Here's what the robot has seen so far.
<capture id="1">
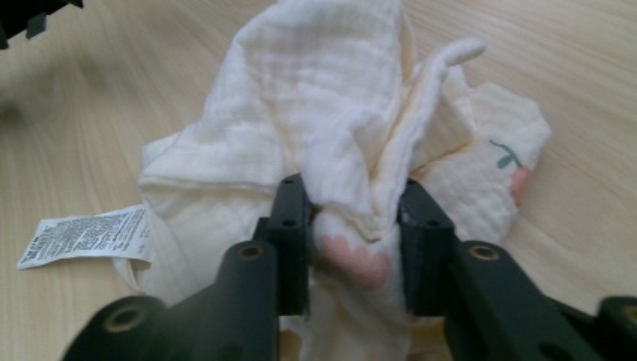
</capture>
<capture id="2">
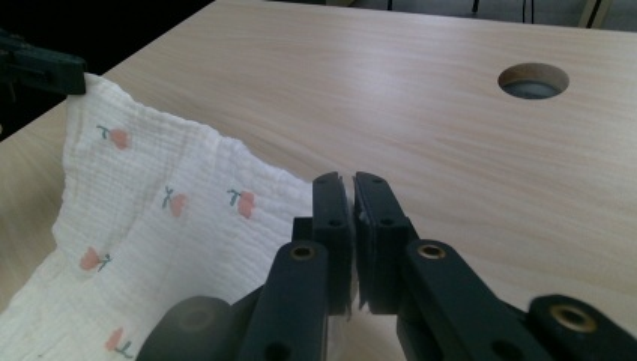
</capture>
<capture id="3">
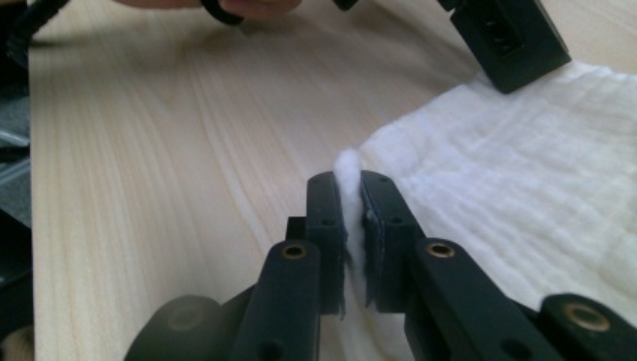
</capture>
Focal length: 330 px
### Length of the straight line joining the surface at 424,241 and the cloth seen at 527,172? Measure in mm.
72 mm

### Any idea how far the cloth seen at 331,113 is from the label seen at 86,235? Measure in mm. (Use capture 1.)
150 mm

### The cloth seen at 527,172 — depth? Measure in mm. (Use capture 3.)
118 mm

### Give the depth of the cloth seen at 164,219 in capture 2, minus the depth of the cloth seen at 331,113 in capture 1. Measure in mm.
97 mm

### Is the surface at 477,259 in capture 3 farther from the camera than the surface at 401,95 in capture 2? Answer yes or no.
no

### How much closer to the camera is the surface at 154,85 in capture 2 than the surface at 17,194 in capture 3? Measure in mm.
613 mm

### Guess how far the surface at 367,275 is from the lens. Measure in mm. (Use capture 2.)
80 mm

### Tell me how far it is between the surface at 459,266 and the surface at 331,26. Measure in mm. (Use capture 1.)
89 mm

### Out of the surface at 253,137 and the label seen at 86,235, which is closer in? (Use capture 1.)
the surface at 253,137

